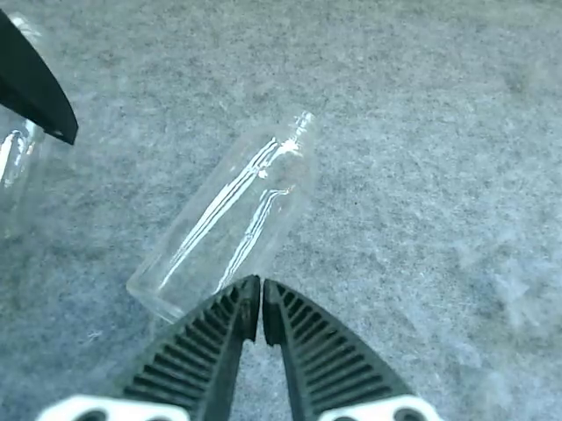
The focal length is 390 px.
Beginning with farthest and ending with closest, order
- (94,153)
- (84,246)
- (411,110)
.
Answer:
1. (411,110)
2. (94,153)
3. (84,246)

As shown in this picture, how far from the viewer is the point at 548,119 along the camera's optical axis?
0.239 m

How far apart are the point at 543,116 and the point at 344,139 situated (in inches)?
4.96

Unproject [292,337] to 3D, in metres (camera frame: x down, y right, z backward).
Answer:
(0.031, 0.000, -0.097)

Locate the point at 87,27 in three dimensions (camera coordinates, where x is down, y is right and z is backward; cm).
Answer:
(-11.4, -12.7, -24.6)

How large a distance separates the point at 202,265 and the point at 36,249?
0.242 feet

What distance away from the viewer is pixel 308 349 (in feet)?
0.303

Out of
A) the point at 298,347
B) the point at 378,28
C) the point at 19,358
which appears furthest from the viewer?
the point at 378,28

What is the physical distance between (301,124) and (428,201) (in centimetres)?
8.0

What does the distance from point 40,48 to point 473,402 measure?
0.292 m

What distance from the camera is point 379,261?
186 millimetres

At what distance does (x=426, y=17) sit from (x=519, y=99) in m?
0.086

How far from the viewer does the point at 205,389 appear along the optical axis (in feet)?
0.266

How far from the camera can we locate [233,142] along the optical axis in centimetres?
21.3

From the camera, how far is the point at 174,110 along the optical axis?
220mm

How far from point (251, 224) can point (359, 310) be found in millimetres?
64

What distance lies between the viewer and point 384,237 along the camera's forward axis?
0.631 ft

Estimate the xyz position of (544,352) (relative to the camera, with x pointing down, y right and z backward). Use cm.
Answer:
(6.2, 11.0, -17.2)

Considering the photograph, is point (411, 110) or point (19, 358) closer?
point (19, 358)

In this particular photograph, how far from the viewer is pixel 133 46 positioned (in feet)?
0.791

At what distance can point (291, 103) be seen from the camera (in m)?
0.229

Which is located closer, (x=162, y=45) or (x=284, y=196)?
(x=284, y=196)

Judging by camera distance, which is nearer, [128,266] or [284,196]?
[128,266]
